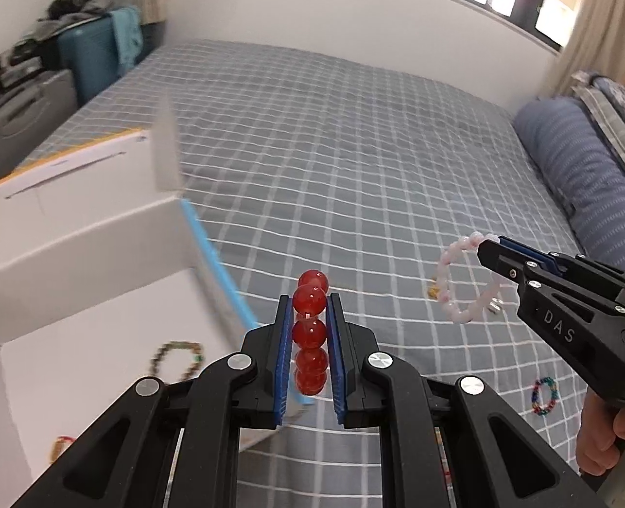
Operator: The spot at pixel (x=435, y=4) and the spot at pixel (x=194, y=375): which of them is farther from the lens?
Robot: the spot at pixel (x=435, y=4)
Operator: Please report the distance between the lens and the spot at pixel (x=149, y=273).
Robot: 32.2 cm
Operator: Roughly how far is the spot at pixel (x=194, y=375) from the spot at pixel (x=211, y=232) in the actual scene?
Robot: 20.7 cm
